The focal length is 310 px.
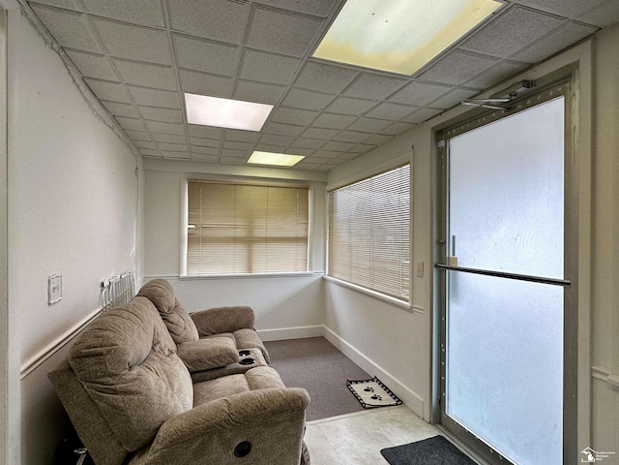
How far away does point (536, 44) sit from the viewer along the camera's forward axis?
1.46 metres

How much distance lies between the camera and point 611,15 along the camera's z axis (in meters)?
1.27

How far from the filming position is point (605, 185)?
1.39m

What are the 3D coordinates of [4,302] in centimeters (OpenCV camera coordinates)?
(-110, 25, 112)

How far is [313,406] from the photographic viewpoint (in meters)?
2.68

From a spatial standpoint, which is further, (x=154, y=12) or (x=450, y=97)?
(x=450, y=97)

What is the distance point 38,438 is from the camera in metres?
1.34

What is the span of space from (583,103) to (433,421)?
90.2 inches

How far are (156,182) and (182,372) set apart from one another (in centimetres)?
276

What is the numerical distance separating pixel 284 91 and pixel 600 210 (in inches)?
68.3

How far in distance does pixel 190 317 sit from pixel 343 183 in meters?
2.35

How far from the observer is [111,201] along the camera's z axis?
95.1 inches

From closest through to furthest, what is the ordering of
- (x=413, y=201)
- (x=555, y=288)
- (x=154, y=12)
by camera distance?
(x=154, y=12) < (x=555, y=288) < (x=413, y=201)

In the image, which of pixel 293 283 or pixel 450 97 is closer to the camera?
pixel 450 97

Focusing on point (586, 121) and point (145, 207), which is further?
point (145, 207)

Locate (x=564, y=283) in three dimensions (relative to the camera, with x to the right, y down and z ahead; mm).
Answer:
(1265, 252, 1550)

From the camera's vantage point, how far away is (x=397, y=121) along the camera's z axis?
97.1 inches

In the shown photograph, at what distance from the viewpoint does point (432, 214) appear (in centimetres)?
242

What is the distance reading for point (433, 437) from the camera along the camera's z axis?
226 centimetres

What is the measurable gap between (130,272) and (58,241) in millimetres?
1669

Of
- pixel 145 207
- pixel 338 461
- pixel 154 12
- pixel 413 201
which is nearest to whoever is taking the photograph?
pixel 154 12

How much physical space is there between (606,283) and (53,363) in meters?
2.56

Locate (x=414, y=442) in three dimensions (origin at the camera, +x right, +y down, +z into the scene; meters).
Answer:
(0.74, 1.48, 2.20)
